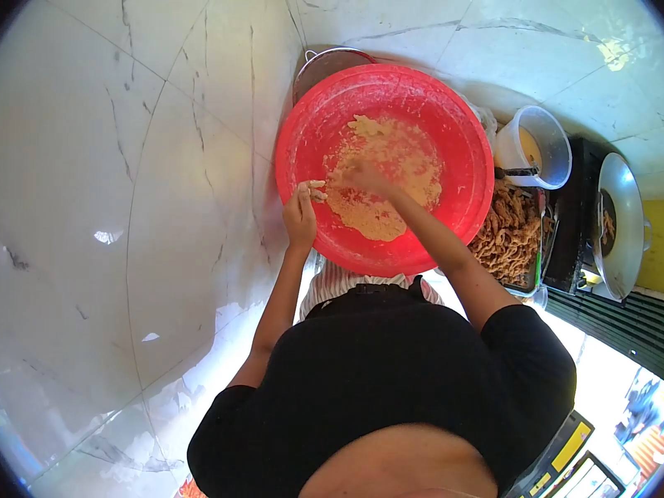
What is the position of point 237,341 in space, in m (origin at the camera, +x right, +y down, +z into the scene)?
(-0.183, 0.180, 0.449)

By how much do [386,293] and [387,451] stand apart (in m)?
0.293

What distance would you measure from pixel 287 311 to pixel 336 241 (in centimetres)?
17.7

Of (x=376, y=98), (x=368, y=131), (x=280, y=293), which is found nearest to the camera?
(x=280, y=293)

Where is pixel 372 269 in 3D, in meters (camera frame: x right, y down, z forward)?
(0.078, 0.040, 0.484)

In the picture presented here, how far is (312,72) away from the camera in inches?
18.66

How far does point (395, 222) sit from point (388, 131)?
0.236 m

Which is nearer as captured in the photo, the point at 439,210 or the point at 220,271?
the point at 220,271

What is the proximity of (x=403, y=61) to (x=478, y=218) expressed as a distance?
38.5 cm

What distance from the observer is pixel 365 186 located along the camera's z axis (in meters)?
0.497

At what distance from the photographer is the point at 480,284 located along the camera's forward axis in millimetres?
310

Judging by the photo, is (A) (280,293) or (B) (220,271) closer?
(B) (220,271)

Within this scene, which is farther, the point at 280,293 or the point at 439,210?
the point at 439,210

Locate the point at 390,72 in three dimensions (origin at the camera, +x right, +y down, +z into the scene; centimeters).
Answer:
(12.2, -36.9, 42.9)

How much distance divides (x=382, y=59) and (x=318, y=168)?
12.37 inches

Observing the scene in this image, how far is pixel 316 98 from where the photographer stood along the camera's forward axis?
458 millimetres

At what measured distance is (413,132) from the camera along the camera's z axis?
1.914 feet

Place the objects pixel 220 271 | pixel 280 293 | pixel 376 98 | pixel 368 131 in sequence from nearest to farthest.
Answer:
pixel 220 271 → pixel 280 293 → pixel 376 98 → pixel 368 131

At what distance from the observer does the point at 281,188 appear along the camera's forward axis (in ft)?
1.539

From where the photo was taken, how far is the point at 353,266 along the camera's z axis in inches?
19.32

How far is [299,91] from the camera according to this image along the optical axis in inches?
19.11

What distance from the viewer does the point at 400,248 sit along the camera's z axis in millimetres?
561

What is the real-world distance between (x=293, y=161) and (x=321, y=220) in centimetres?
14.4
